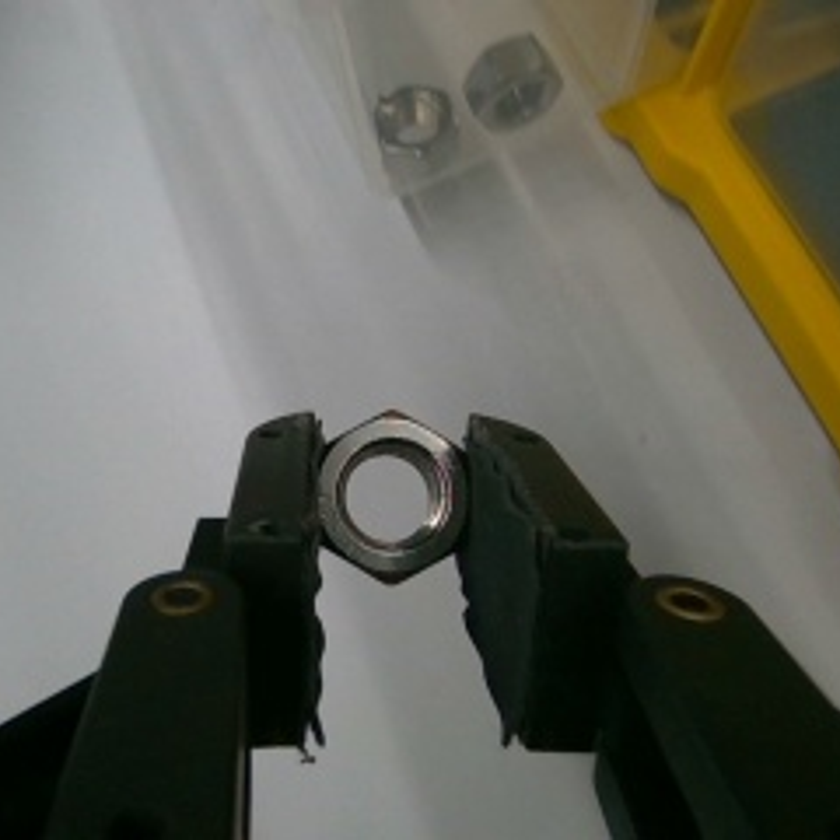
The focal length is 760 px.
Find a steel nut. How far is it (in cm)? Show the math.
Pixel: (390, 435)
Opposite edges: (322, 463), (460, 531)
Apparent size = √((460 - 322)² + (531 - 463)²) = 154 px
True size ≈ 1.9 cm
Depth = focal length × true size / apparent size = 760 × 1.9 / 154 = 9.4 cm
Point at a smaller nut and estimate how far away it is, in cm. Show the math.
Pixel: (512, 82)
Opposite edges: (470, 107), (552, 60)
Apparent size = √((552 - 470)² + (107 - 60)²) = 95 px
True size ≈ 2.1 cm
Depth = focal length × true size / apparent size = 760 × 2.1 / 95 = 16.8 cm
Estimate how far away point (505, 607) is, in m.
0.083
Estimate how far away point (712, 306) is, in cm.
20.2
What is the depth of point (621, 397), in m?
0.197
